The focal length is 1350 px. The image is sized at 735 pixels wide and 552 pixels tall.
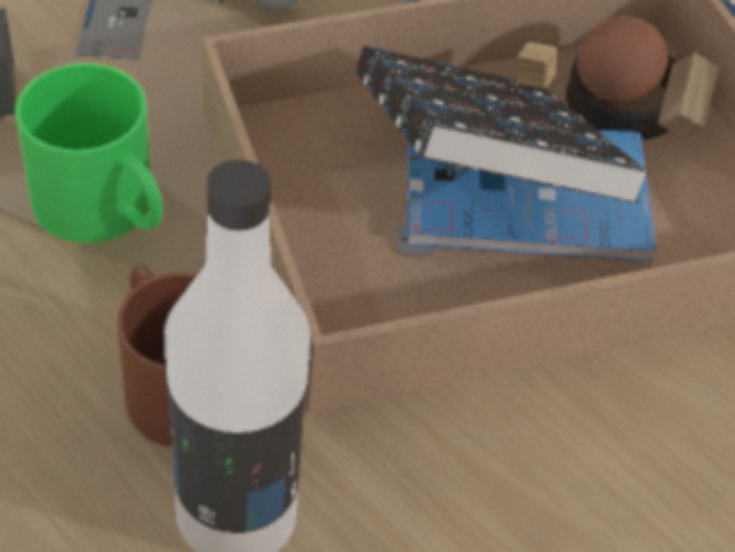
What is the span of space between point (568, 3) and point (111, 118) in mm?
381

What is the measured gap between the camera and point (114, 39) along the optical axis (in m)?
1.119

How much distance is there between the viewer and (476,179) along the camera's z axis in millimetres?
1020

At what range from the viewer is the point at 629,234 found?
3.269ft

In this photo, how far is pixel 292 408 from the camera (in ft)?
2.366

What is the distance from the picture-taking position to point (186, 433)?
0.730 m

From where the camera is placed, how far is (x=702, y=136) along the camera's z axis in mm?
1090

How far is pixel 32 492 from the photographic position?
844 millimetres

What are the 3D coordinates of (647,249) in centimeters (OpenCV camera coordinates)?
(19.7, -1.9, 98.8)

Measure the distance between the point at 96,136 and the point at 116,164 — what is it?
0.099m

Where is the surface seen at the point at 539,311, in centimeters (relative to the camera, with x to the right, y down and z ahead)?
(10.9, 2.3, 88.8)

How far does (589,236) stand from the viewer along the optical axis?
39.05 inches

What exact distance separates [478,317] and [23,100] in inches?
13.90

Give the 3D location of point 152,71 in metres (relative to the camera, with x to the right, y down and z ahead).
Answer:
(-0.177, -0.169, 1.098)

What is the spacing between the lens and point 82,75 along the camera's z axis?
96.6 cm
